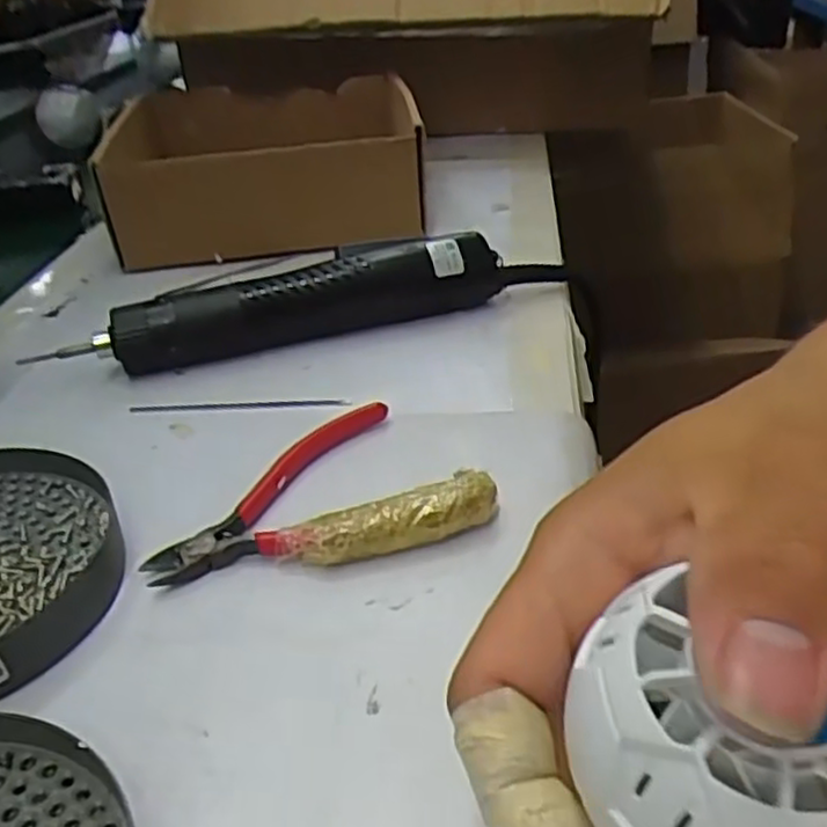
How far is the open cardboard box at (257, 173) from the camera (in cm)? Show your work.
Edge pixels: (96, 184), (421, 148)
Real span across the view ≈ 23.4 cm
Span in the image = sqrt((421 - 96)^2 + (184 - 148)^2) = 327 px
Focal length ≈ 820 px
Depth = focal length * real span / span in the image = 820 * 23.4 / 327 = 58.7 cm
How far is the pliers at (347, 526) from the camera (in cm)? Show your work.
Edge pixels: (139, 569), (495, 483)
Real span across the view ≈ 13.9 cm
Span in the image = sqrt((495 - 139)^2 + (569 - 483)^2) = 366 px
Depth = focal length * real span / span in the image = 820 * 13.9 / 366 = 31.1 cm
